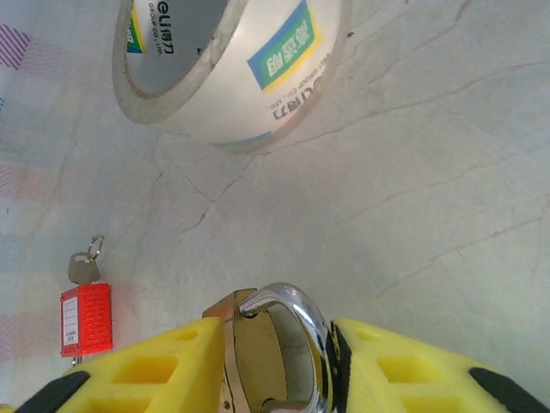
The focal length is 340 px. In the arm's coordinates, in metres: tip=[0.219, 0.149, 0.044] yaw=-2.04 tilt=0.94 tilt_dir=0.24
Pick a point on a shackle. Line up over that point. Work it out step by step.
Shackle: pixel (296, 301)
Going straight down, the gripper lands at: (341, 322)
Error right in the picture ≈ 0.008 m (measured in the arm's xy plane; from this camera angle, the point appears left of the landing spot)
Error up in the picture ≈ 0.009 m
Picture right, in the arm's axes = (cos(yaw), sin(yaw)) = (cos(-2.04), sin(-2.04)) = (-0.452, -0.892)
Picture up, in the arm's axes = (-sin(yaw), cos(yaw)) = (0.892, -0.452)
Move = error right * picture right + error up * picture up = 0.008 * (-0.452, -0.892) + 0.009 * (0.892, -0.452) = (0.004, -0.011) m
Target = tip + move = (0.219, 0.149) + (0.004, -0.011) = (0.223, 0.138) m
Length of the move = sqrt(0.004^2 + (-0.011)^2) = 0.012 m
Lined up to begin with (within 0.02 m)? 0.012 < 0.02, so yes
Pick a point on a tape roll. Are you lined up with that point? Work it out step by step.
Tape roll: pixel (259, 95)
Going straight down, the gripper lands at: (341, 322)
Error right in the picture ≈ -0.013 m
Error up in the picture ≈ 0.080 m
Picture right, in the arm's axes = (cos(yaw), sin(yaw)) = (cos(-2.04), sin(-2.04)) = (-0.452, -0.892)
Picture up, in the arm's axes = (-sin(yaw), cos(yaw)) = (0.892, -0.452)
Move = error right * picture right + error up * picture up = -0.013 * (-0.452, -0.892) + 0.080 * (0.892, -0.452) = (0.077, -0.025) m
Target = tip + move = (0.219, 0.149) + (0.077, -0.025) = (0.296, 0.124) m
Length of the move = sqrt(0.077^2 + (-0.025)^2) = 0.081 m
Lined up (within 0.02 m)? 0.081 >= 0.02, so no
